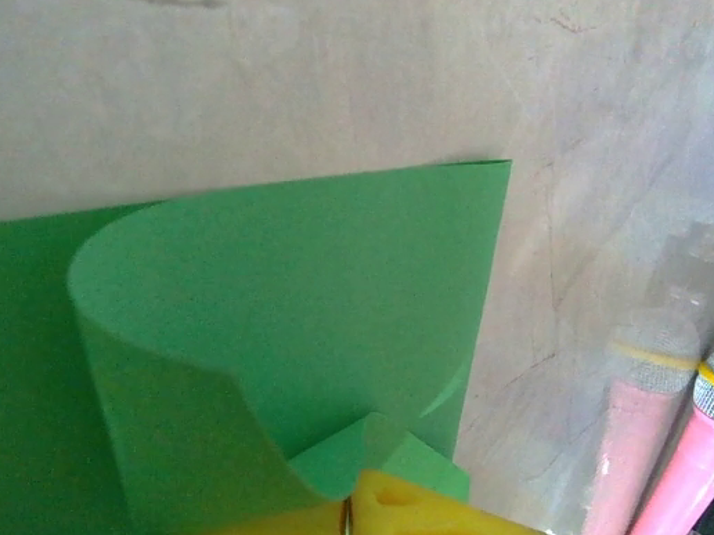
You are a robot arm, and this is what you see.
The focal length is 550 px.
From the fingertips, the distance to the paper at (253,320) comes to 1.7in.
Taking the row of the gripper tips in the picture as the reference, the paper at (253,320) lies above it.
